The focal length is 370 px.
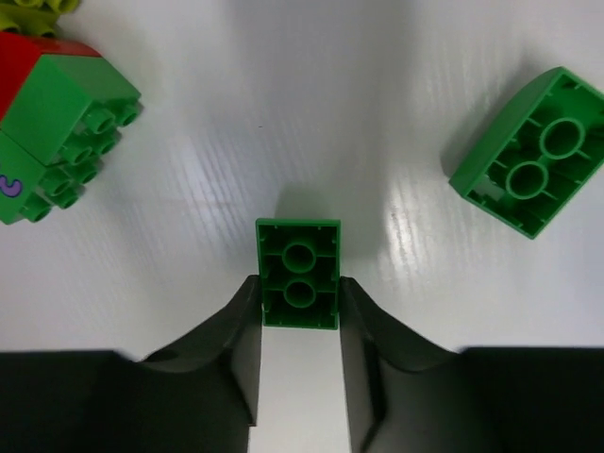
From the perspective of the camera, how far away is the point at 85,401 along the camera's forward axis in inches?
1.23

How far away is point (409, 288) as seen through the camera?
16.6 cm

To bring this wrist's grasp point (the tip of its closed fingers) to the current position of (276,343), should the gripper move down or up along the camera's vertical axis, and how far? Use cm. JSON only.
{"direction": "down", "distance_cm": 3.5}

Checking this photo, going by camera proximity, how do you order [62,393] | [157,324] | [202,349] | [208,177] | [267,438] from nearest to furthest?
[62,393]
[202,349]
[208,177]
[157,324]
[267,438]

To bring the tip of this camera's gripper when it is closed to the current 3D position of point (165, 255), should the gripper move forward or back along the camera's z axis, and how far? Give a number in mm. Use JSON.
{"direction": "forward", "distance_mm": 22}

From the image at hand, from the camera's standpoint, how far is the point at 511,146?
0.128 meters

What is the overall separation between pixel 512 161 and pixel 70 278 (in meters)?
0.200

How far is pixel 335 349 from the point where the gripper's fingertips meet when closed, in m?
0.053

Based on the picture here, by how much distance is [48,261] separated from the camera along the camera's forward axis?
0.584 feet

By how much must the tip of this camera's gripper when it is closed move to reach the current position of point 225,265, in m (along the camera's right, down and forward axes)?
(-0.035, -0.006, 0.021)

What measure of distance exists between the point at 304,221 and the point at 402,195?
4.3 cm

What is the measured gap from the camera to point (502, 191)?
137 millimetres

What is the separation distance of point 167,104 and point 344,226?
0.282 ft

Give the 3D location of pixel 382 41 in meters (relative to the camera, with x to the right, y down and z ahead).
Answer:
(0.026, -0.066, 0.129)

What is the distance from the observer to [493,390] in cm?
3.2

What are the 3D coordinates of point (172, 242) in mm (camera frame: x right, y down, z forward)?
(-62, 5, 168)

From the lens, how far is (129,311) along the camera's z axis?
0.185 meters

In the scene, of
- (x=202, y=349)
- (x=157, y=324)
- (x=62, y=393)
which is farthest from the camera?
(x=157, y=324)

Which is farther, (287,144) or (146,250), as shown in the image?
(146,250)

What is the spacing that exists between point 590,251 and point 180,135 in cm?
17.4

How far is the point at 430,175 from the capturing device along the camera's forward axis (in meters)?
0.146

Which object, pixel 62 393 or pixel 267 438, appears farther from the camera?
pixel 267 438

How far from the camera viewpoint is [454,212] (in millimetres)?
151

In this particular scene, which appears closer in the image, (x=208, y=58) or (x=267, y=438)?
(x=208, y=58)

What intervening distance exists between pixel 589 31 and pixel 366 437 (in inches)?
5.67

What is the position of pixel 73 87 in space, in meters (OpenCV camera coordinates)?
(-0.074, -0.045, 0.116)

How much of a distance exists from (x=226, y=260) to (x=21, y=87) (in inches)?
3.75
